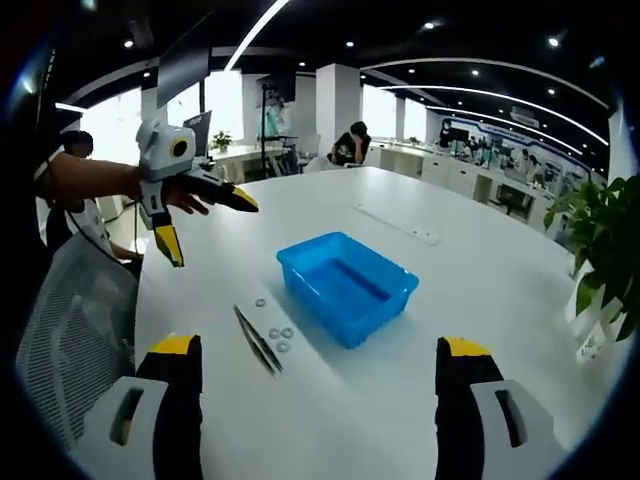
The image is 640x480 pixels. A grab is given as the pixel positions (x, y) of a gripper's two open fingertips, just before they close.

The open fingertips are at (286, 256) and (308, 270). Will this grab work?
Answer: Yes

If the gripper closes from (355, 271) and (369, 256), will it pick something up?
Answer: Yes

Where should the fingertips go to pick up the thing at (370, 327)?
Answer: [[281, 292], [310, 280]]

